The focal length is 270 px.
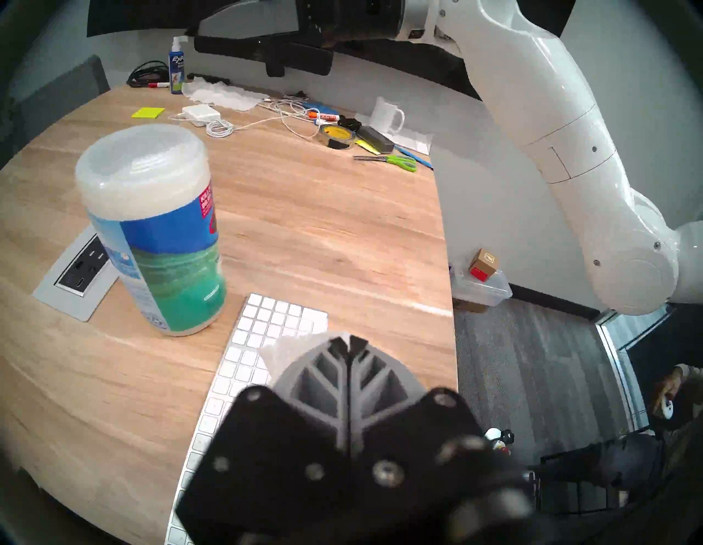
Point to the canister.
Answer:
(151,236)

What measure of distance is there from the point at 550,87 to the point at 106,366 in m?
0.520

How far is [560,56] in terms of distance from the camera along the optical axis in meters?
0.169

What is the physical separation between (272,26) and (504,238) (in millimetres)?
1463

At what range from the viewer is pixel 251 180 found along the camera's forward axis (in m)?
0.541

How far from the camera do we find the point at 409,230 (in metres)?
0.561

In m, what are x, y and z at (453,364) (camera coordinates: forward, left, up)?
(0.377, -0.151, -0.136)

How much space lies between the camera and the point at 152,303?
0.246 meters

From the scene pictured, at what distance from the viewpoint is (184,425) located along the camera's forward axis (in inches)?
9.70

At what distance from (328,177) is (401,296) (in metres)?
0.350

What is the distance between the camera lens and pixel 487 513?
4.0cm

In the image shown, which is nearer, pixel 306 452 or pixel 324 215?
pixel 306 452

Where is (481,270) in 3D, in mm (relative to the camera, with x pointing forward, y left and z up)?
(1343, -684, 0)

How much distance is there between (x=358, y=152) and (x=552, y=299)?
1687 mm

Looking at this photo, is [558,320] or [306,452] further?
[558,320]

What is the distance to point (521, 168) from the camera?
105.3 centimetres

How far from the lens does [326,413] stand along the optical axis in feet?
0.277

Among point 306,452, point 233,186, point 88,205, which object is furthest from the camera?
point 233,186
